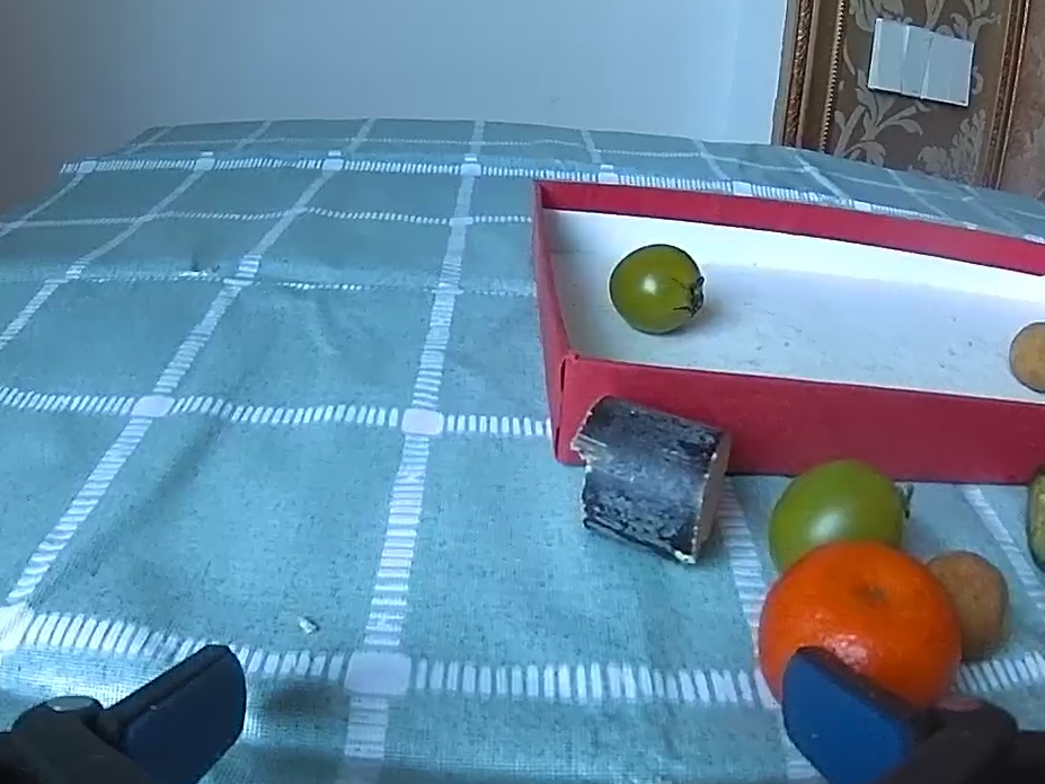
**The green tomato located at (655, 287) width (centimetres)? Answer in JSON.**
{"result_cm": 3.5}

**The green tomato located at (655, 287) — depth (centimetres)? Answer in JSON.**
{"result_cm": 30.3}

